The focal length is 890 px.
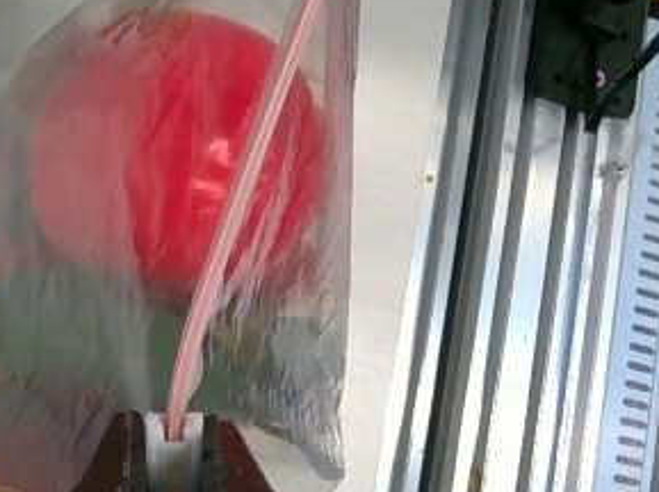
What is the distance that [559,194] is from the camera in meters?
0.539

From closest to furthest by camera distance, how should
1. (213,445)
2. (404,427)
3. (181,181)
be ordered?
(213,445) → (181,181) → (404,427)

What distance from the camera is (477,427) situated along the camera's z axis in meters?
0.489

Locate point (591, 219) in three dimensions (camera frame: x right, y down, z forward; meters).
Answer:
(0.149, -0.014, 0.544)

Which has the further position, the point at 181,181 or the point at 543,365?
the point at 543,365

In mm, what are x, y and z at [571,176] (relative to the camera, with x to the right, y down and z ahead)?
(137, -39, 544)

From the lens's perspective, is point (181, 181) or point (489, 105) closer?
point (181, 181)

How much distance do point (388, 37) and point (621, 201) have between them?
0.171 metres

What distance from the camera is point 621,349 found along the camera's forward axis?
537 millimetres

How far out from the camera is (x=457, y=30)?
1.741 feet

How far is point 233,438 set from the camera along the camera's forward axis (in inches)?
5.15

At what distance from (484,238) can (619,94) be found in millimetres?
125

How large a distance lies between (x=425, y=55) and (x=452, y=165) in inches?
2.45

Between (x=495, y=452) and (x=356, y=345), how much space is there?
0.327ft

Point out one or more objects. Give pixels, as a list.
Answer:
- zipper (261, 158)

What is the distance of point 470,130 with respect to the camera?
52.5cm

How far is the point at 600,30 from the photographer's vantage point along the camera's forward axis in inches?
21.68

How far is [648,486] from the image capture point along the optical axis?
0.529 metres
